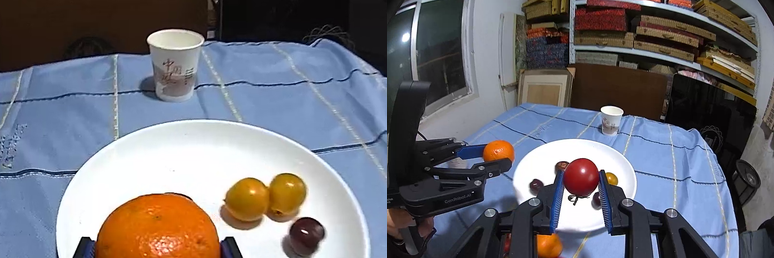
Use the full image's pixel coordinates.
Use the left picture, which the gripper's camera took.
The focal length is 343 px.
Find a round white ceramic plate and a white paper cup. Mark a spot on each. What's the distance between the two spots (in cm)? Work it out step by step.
Round white ceramic plate: at (340, 186), depth ≈ 28.8 cm
White paper cup: at (175, 65), depth ≈ 42.4 cm
Gap across the image ≈ 20.9 cm
Depth gap = 42.4 - 28.8 = 13.6 cm
Straight-line distance = √(gap across the image² + depth gap²) = √(20.9² + 13.6²) = 24.9 cm
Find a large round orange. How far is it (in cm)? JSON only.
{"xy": [158, 255], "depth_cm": 10.3}
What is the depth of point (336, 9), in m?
1.165
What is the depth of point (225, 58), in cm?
56.0
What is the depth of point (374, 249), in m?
0.269
